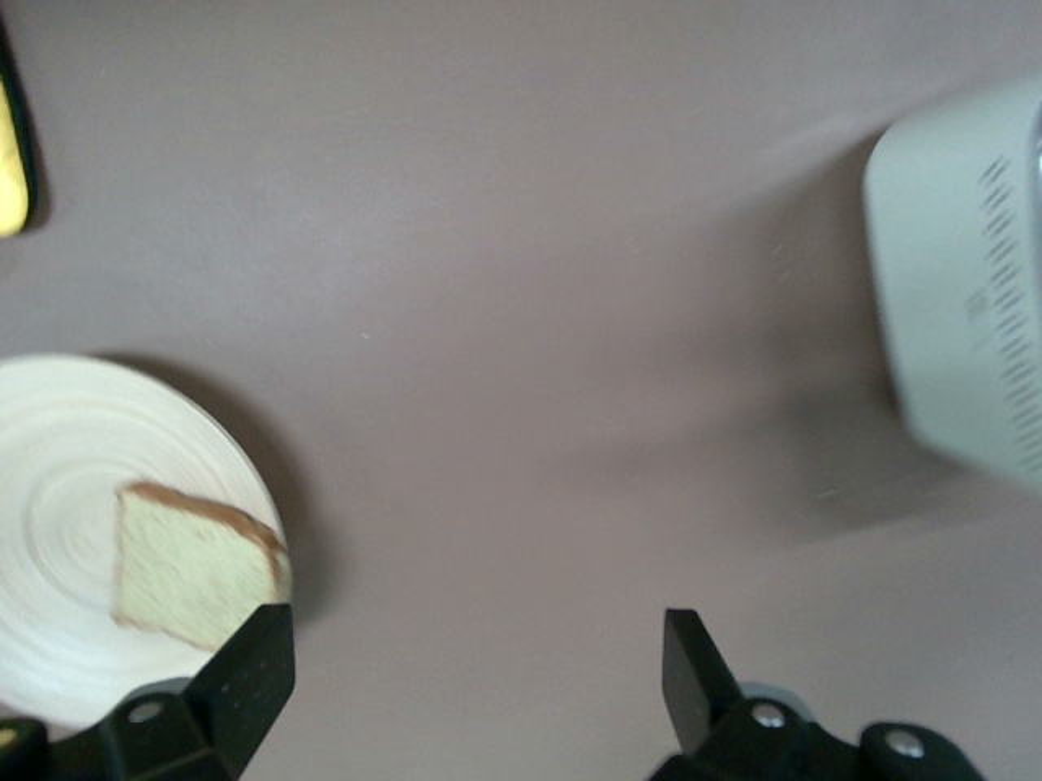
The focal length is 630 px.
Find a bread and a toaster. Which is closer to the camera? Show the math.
Bread: pixel (197, 560), depth ~ 47.3 cm
Toaster: pixel (969, 309), depth ~ 35.8 cm
Comparison: 35.8 < 47.3
Answer: toaster
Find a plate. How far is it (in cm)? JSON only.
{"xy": [65, 490], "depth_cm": 49.6}
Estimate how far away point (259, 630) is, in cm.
13.4
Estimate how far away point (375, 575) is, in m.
0.519
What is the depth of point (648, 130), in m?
0.450
